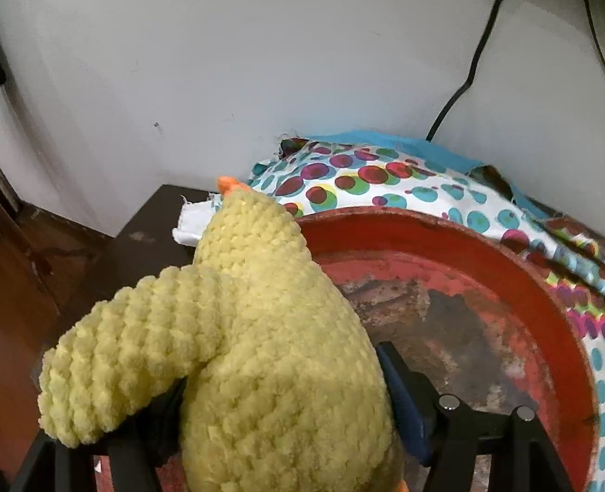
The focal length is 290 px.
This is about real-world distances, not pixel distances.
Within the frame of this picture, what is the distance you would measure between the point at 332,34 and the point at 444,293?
0.293 meters

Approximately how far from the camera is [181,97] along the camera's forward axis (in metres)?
0.390

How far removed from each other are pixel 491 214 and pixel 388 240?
122 millimetres

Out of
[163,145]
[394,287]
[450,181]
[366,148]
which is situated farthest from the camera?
[163,145]

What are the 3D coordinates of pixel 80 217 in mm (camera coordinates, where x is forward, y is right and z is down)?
(991, -993, -149)

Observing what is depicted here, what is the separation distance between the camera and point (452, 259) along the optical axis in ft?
0.694

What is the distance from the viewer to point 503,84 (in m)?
0.217

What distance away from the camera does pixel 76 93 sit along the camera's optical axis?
0.437 meters

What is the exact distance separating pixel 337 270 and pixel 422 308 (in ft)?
0.238

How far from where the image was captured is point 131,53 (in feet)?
1.108

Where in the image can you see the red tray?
(552, 318)

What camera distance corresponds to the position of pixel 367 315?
0.196 metres

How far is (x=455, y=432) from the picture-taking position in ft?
0.181

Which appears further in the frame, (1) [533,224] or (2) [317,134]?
(2) [317,134]

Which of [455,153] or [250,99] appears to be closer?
[455,153]

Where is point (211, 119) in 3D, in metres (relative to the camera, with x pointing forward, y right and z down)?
(0.409, -0.143, -0.206)

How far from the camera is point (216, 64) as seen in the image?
331 mm

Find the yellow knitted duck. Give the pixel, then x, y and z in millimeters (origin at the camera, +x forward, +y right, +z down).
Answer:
[269, 364], at (67, -8, 30)

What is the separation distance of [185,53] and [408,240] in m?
0.395
